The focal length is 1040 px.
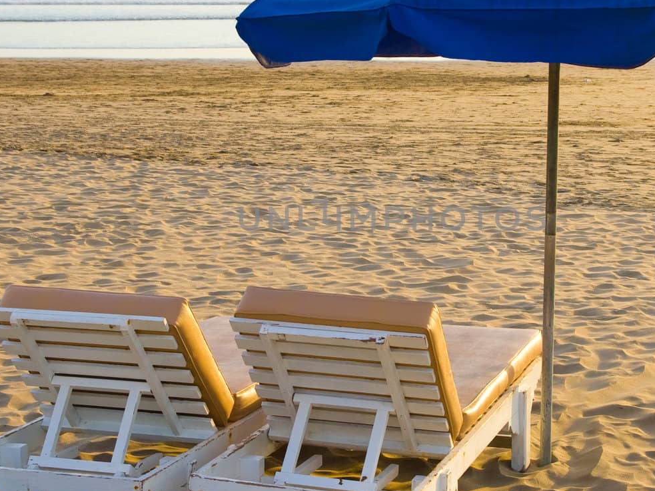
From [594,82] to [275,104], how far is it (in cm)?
642

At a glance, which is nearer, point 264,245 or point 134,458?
point 134,458

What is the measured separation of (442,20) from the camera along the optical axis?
3098 mm

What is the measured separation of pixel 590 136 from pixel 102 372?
11.0 metres

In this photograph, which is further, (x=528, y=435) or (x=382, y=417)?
(x=528, y=435)

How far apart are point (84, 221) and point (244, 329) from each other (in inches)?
228

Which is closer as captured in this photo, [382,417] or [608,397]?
[382,417]

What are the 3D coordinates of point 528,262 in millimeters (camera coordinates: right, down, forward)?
(1493, 130, 7705)

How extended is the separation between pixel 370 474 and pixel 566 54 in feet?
4.96

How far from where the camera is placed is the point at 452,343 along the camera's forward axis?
465 centimetres

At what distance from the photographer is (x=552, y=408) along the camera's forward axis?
14.9 ft

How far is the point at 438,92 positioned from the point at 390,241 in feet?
35.6

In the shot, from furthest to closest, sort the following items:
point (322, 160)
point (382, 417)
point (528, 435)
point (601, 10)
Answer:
point (322, 160) > point (528, 435) > point (382, 417) > point (601, 10)

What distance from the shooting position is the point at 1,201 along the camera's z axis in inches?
386

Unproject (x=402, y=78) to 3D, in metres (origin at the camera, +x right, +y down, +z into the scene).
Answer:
(1.54, -3.45, 21.40)

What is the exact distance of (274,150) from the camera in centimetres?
1284

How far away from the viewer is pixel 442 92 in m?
18.7

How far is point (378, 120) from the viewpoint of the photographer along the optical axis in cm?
1543

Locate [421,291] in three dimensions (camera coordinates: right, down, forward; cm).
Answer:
(63, 31, 700)

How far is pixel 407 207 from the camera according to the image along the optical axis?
9.62m

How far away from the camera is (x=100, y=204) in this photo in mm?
9721

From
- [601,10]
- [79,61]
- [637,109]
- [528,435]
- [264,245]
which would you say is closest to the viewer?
[601,10]

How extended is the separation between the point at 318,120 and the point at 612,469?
11.6m
